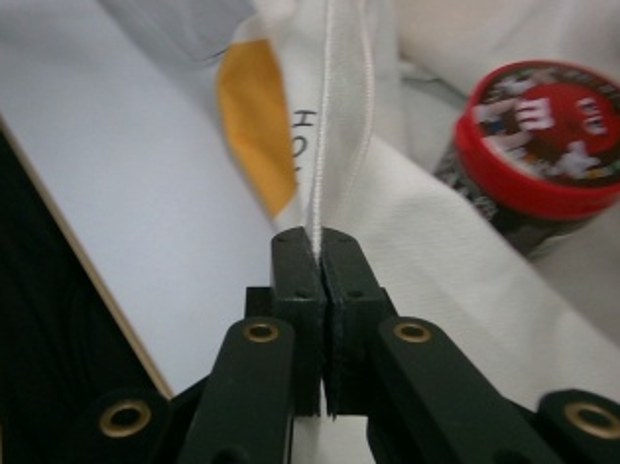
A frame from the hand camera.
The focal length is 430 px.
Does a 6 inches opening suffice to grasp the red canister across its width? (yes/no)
yes
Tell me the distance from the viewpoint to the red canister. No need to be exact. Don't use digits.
six inches
